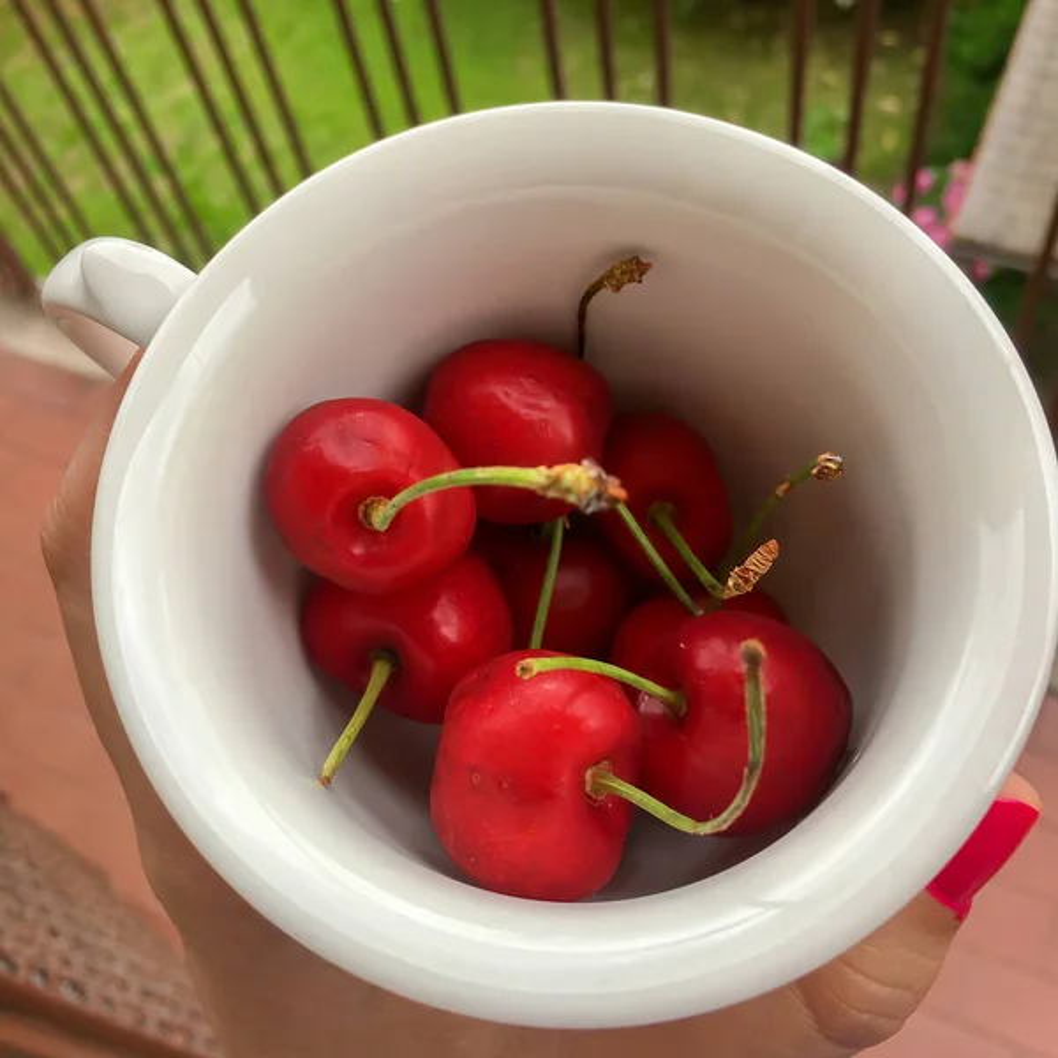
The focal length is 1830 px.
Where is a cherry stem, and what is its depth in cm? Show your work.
Pixel: (536, 480)
Opposite edges: (360, 505), (618, 480)
Size in the image = sqrt((618 - 360)^2 + (505 - 480)^2) = 259 px
Physical size ≈ 2.3 cm
Distance = focal length * physical size / size in the image = 1830 * 2.3 / 259 = 16.3 cm
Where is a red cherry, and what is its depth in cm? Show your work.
Pixel: (533, 780)
Opposite edges: (533, 651), (535, 898)
Size in the image = sqrt((535 - 533)^2 + (898 - 651)^2) = 247 px
Physical size ≈ 2.5 cm
Distance = focal length * physical size / size in the image = 1830 * 2.5 / 247 = 18.5 cm
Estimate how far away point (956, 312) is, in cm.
17.9
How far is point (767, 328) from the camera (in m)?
0.199
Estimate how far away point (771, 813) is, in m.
0.188
